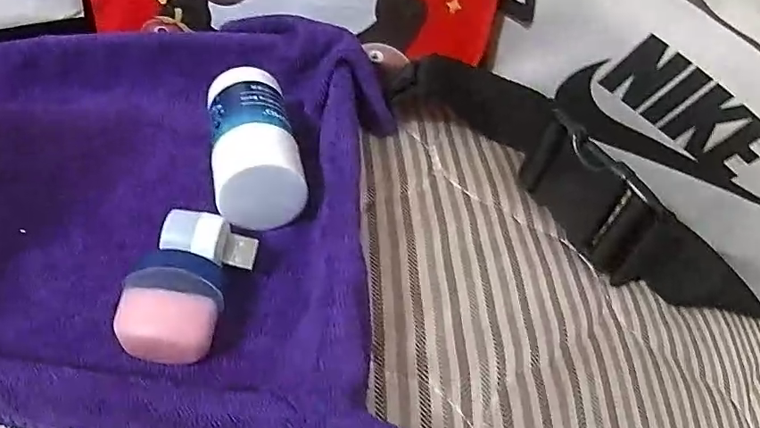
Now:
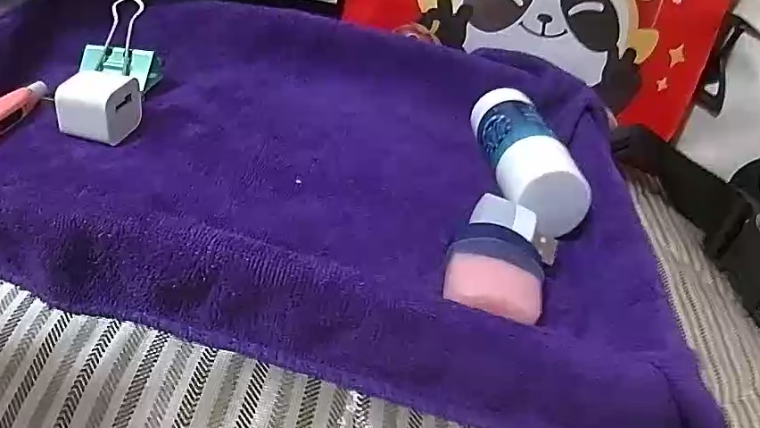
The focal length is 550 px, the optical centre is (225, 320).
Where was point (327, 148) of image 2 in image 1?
[61, 184]
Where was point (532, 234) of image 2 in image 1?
[214, 247]
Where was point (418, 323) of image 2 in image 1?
[33, 392]
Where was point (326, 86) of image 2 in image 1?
[80, 106]
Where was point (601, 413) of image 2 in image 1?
out of view
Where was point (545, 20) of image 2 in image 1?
out of view
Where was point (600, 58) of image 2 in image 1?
out of view
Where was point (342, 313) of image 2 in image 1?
out of view
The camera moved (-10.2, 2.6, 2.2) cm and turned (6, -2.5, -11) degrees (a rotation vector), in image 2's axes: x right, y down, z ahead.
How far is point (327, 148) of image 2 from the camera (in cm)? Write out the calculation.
Same point in image 1: (61, 184)
Lens distortion: too large to triangulate
Depth by eye ~ 23.4 cm
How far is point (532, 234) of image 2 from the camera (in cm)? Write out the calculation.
Same point in image 1: (214, 247)
Lens distortion: too large to triangulate
Depth by eye ~ 17.2 cm
